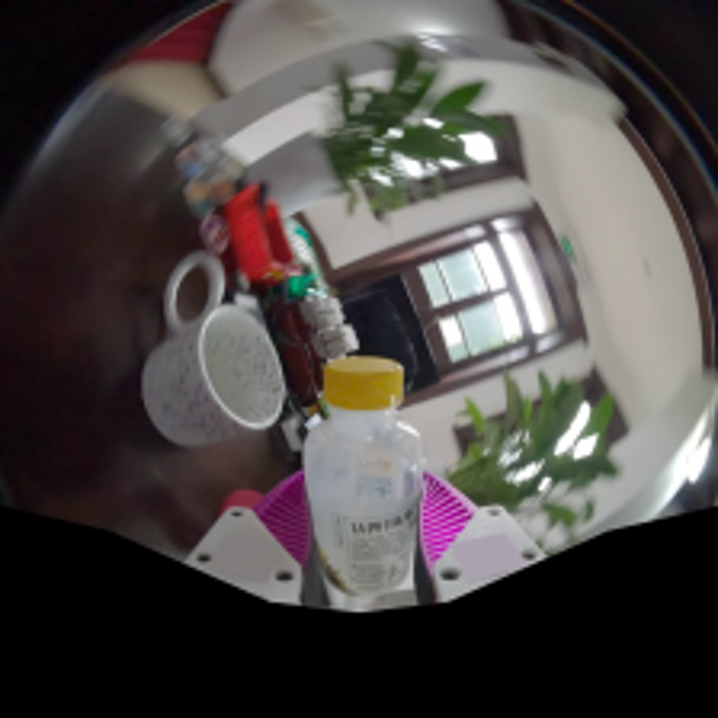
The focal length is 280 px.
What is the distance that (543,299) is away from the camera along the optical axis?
310.7 centimetres

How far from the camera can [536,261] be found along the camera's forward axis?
3.044 meters

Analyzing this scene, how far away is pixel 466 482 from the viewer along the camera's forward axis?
0.469 m

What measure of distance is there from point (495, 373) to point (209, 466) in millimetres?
3450

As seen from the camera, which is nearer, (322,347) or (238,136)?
(322,347)

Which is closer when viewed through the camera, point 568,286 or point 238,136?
point 238,136

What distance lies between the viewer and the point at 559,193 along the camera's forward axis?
7.623ft

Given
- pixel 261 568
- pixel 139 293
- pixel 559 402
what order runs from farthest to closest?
pixel 559 402 > pixel 139 293 > pixel 261 568

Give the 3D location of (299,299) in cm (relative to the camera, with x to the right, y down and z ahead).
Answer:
(-9.3, -9.1, 42.4)

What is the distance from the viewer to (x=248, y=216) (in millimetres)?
328

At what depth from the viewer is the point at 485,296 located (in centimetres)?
329.8

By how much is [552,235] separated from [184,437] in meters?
3.866

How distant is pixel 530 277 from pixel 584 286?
810mm

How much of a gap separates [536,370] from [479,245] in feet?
5.744

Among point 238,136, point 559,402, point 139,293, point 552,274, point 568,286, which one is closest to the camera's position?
point 139,293

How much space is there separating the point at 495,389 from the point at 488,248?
1.817 m

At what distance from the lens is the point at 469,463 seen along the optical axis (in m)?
0.510

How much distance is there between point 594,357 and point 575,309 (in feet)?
2.329

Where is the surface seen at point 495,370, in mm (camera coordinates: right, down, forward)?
(1657, 148, 3157)

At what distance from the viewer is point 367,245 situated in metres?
3.224

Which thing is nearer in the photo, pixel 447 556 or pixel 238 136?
pixel 447 556

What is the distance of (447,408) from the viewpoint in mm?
3319

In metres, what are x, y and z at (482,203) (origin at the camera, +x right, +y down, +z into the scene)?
(1.515, -1.908, 2.839)
